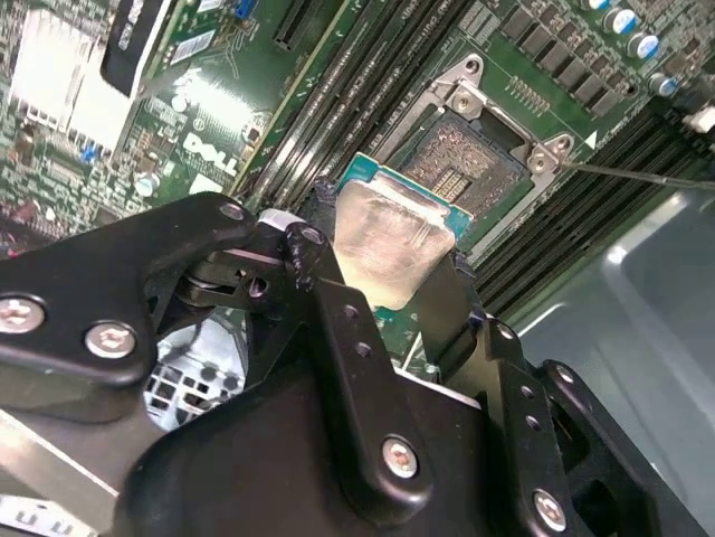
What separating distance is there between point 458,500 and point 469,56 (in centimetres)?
16.6

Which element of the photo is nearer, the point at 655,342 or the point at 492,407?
the point at 492,407

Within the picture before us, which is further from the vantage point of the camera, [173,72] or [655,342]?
[655,342]

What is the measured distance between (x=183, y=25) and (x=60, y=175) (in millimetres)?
136

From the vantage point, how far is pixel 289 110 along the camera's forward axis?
17.0 cm

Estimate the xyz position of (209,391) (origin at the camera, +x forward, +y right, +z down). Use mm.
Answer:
(301, -99, 85)

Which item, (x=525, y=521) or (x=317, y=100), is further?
(x=317, y=100)

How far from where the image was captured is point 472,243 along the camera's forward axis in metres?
0.23

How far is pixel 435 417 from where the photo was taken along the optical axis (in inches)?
3.23

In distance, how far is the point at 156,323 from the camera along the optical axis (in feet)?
0.29

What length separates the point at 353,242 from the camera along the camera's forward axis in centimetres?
14.5

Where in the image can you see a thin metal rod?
[637,176]

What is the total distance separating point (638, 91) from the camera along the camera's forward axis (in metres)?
0.18

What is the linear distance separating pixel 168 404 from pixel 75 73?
19.2cm

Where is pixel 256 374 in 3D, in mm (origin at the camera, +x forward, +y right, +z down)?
(99, -22, 24)

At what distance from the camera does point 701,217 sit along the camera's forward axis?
200 millimetres

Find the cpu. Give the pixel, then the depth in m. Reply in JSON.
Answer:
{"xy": [385, 235], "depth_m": 0.144}

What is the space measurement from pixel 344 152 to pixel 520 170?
0.08 meters

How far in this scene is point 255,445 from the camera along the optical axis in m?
0.06
